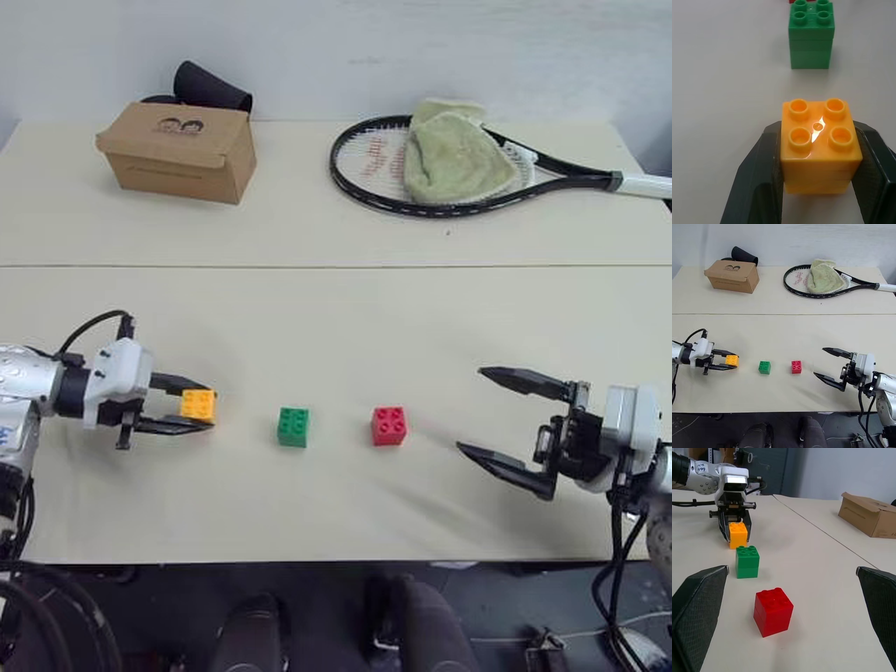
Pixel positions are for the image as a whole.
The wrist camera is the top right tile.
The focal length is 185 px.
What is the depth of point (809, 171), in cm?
7.6
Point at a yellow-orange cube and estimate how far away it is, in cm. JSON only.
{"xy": [820, 144], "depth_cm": 7.3}
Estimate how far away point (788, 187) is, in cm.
8.6
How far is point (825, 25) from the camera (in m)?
0.125
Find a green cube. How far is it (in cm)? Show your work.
Position in the image: (811, 33)
Edges: (788, 34), (834, 34)
Size in the image = 834 - 788 = 46 px
Real size ~ 3.2 cm
Depth = focal length * real size / size in the image = 185 * 3.2 / 46 = 12.9 cm
